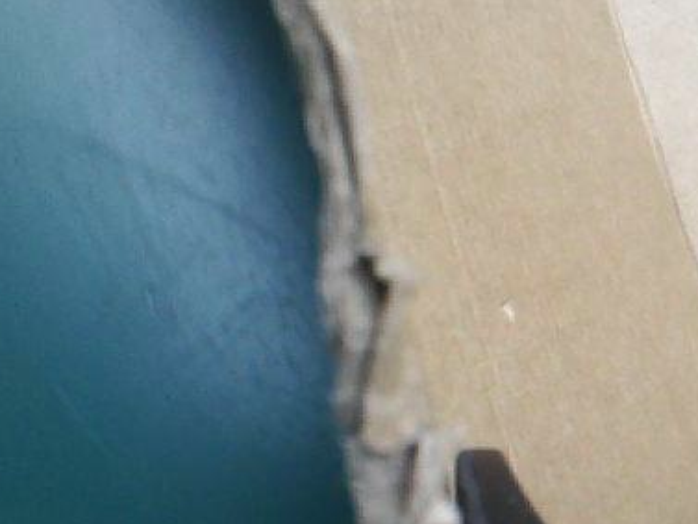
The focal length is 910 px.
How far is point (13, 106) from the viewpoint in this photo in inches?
12.96

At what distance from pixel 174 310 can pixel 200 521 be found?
7.0 cm

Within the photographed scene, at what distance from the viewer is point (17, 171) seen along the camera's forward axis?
12.82 inches

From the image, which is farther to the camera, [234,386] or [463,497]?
[234,386]

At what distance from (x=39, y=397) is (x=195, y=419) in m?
0.051

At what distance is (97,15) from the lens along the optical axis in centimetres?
33.5

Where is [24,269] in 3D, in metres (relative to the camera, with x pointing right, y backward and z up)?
(-0.108, -0.320, -0.003)

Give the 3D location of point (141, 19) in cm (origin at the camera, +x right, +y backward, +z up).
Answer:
(-7.2, -33.5, 8.5)

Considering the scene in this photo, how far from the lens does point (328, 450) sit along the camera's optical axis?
30.8cm

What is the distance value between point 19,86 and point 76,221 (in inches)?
2.03

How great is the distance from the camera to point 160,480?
1.010 ft

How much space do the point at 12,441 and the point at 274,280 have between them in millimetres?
99

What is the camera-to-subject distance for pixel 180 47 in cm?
33.3

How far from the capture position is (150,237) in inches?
12.66

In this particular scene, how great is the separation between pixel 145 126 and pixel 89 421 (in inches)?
4.01

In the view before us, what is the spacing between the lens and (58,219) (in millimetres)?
323

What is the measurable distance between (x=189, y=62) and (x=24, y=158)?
0.212 feet

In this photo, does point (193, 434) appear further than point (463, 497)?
Yes

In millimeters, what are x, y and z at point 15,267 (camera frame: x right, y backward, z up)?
(-111, -321, -2)

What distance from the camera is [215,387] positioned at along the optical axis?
1.026 ft

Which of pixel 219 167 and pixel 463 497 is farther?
pixel 219 167
